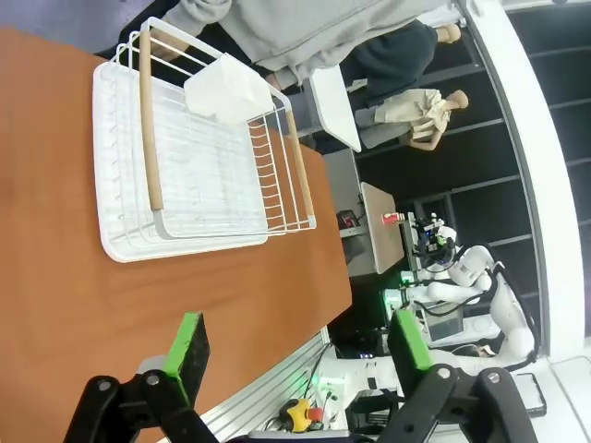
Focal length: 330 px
Depth-wise, of the table near (55, 277) and the point at (358, 291), the nearer is the table near (55, 277).
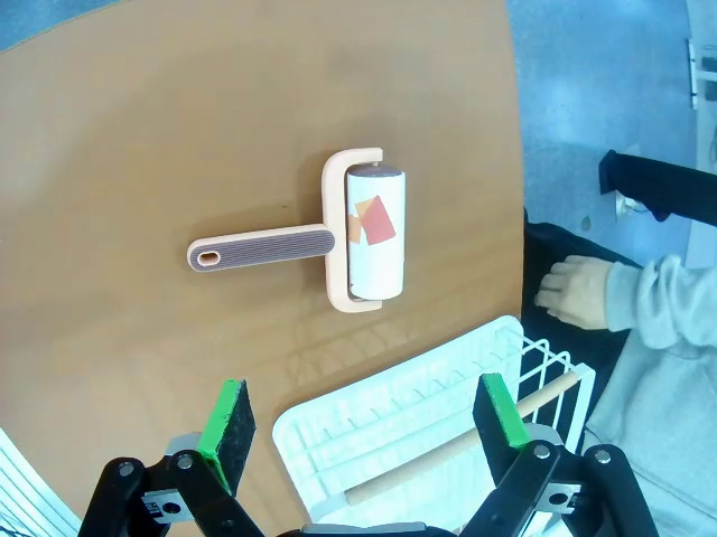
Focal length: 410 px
Depth-wise, of the point at (208, 205) and the point at (651, 29), the nearer is the point at (208, 205).
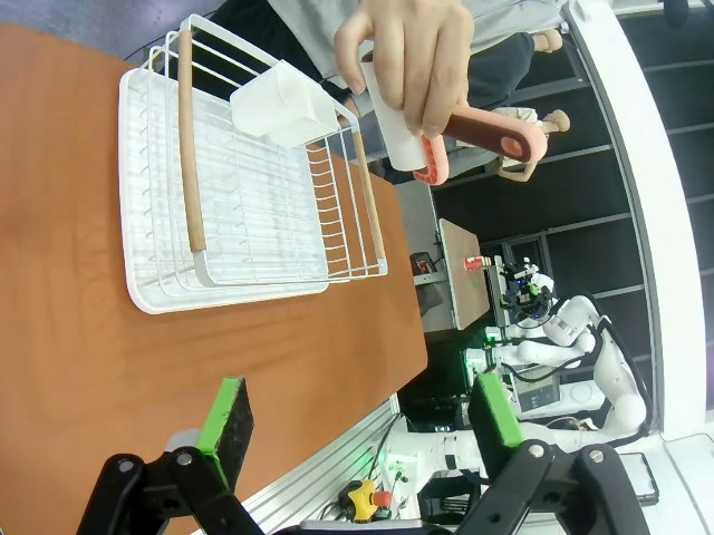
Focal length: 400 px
Depth-wise, of the rack near (167, 302) and the table near (68, 334), the nearer is the table.
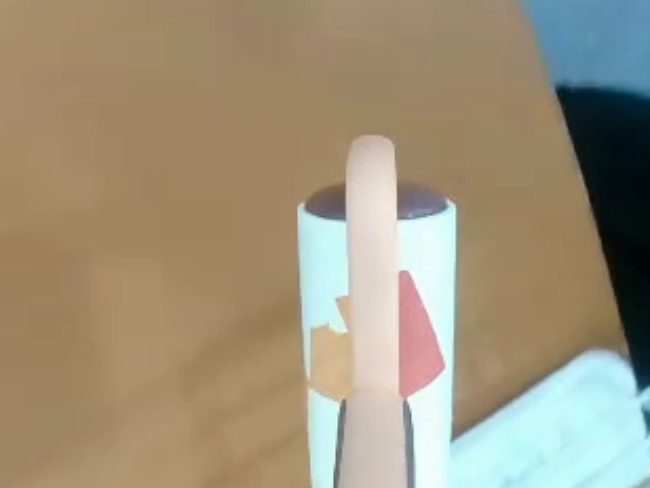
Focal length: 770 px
Depth-wise, of the point at (361, 381) and the table near (9, 298), the nearer is the point at (361, 381).
